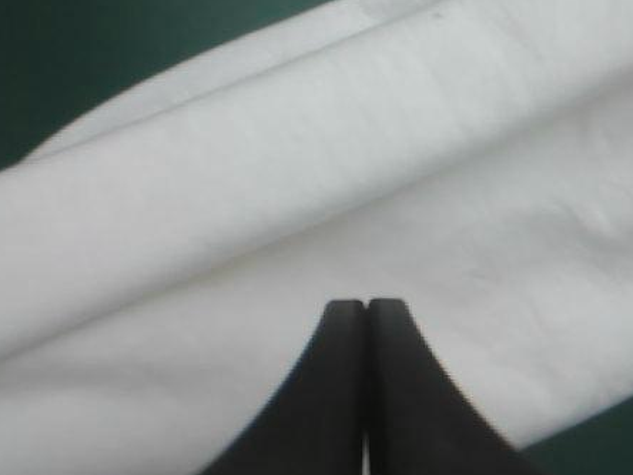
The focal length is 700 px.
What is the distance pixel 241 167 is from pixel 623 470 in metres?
0.138

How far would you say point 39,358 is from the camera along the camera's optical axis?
20.0 cm

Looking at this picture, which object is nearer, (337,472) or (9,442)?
(337,472)

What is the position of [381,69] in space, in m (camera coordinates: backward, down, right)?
(-0.169, -0.041, 0.016)

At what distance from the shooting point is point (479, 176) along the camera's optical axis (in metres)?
0.194

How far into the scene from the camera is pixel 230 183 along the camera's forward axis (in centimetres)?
17.0

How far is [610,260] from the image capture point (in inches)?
7.73

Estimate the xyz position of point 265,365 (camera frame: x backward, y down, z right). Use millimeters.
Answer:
(-200, 35, -14)

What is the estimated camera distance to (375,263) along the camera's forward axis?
199mm

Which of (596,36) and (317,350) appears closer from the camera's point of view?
(317,350)

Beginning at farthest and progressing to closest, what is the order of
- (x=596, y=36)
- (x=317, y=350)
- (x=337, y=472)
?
(x=596, y=36) → (x=317, y=350) → (x=337, y=472)

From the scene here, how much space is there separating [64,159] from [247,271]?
5.6 centimetres

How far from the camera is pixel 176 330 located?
0.653 feet

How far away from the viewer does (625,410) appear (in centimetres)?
20.4

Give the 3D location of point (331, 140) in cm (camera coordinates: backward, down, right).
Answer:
(-16.9, -2.3, 0.4)

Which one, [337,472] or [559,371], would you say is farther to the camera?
[559,371]

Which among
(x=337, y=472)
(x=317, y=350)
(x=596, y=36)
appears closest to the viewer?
(x=337, y=472)

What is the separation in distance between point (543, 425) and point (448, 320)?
39mm

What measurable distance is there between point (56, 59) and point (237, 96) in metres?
0.067

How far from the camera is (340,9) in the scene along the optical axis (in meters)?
0.198

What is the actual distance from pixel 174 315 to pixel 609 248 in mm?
122

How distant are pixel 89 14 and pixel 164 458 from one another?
0.126 m

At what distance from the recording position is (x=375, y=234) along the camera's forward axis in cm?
19.8
